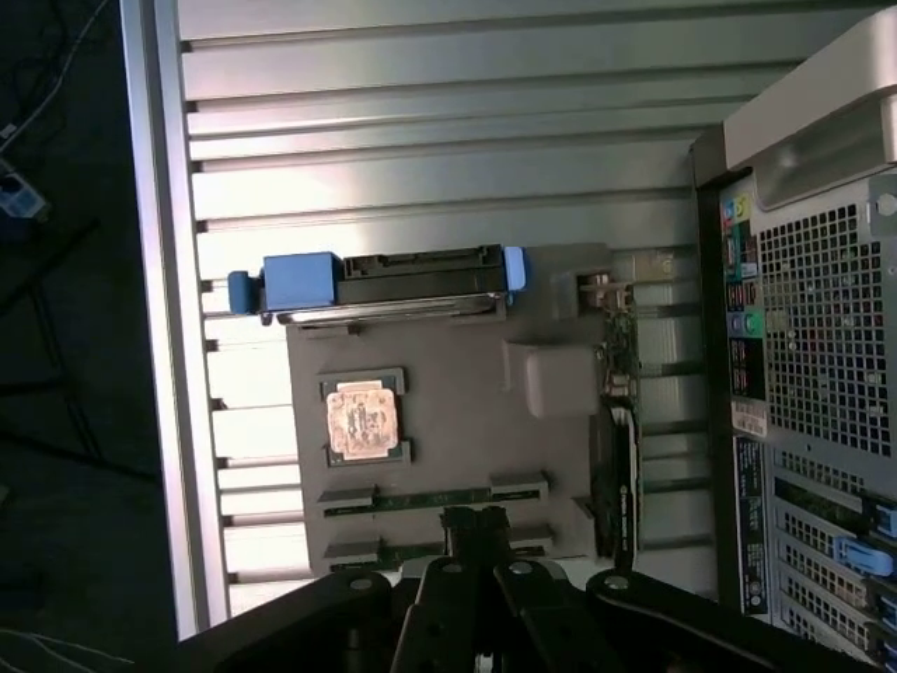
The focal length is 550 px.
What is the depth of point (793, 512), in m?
0.33
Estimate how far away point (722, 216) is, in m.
0.35
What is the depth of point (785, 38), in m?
0.37
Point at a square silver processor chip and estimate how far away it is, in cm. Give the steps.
Pixel: (362, 419)
Edges: (359, 381), (365, 459)
Size in pixels = √((365 - 359)² + (459 - 381)²) = 78 px
Real size ≈ 5.0 cm
Depth = focal length × real size / size in pixels = 550 × 5.0 / 78 = 35.3 cm
